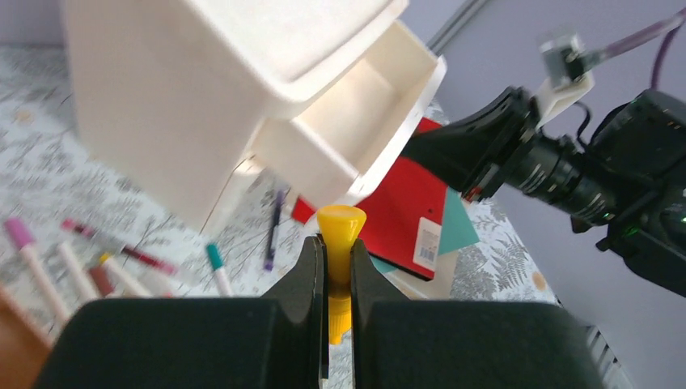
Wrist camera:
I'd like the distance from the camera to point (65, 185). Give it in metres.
0.358

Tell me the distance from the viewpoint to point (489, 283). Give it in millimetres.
634

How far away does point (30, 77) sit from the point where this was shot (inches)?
15.2

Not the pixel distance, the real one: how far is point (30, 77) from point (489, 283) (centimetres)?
72.6

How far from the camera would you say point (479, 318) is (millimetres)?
33

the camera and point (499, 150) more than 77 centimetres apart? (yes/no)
no

